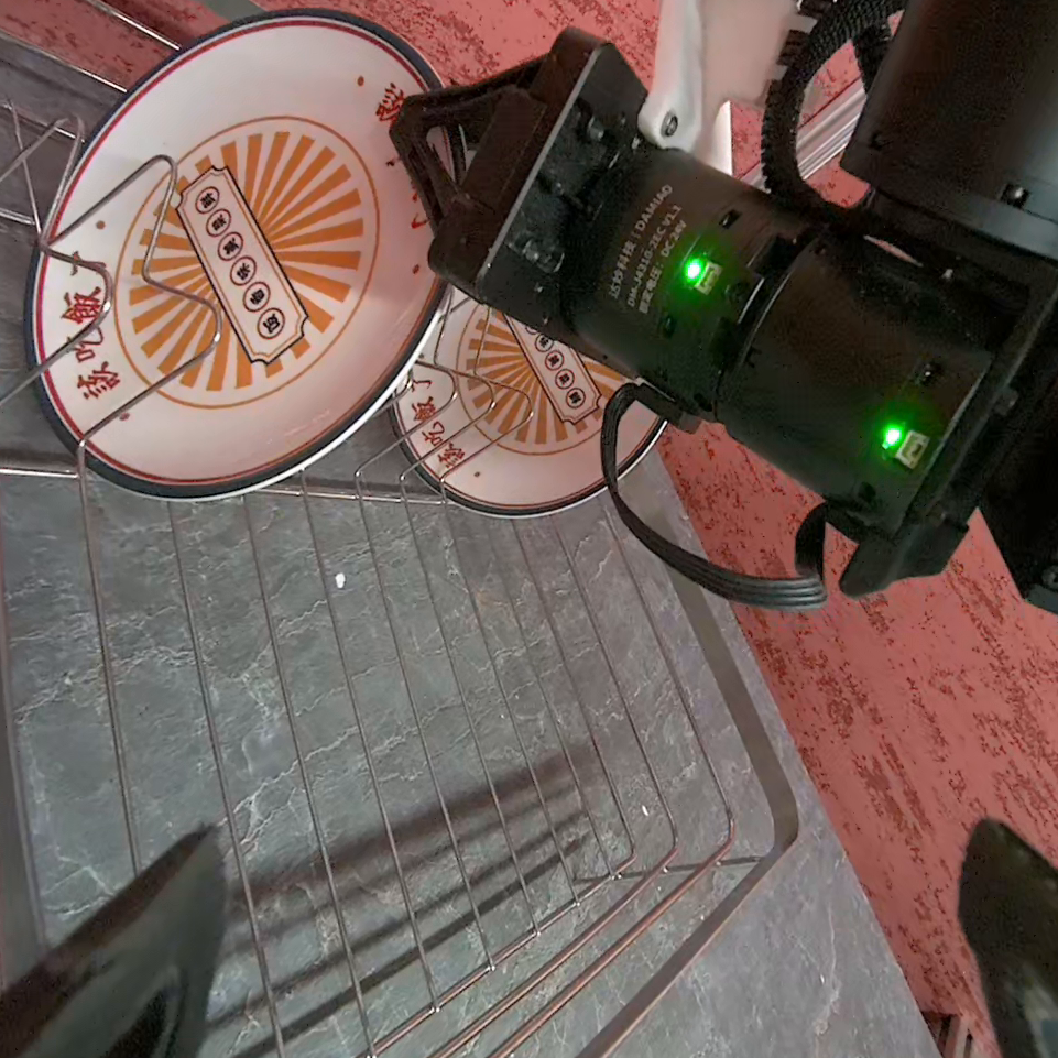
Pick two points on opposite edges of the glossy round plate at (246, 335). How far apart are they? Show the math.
True span ≈ 16.8 cm
Opposite edges: (228, 26), (236, 491)
Span in pixels = √((236 - 228)² + (491 - 26)²) = 465 px
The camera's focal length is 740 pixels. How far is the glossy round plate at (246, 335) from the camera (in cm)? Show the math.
Depth = focal length × true span / span in pixels = 740 × 16.8 / 465 = 26.7 cm
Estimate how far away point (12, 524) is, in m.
0.255
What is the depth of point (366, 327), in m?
0.255
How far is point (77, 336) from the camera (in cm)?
27.4
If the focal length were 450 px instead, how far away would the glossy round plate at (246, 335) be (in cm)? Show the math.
Depth = focal length × true span / span in pixels = 450 × 16.8 / 465 = 16.3 cm
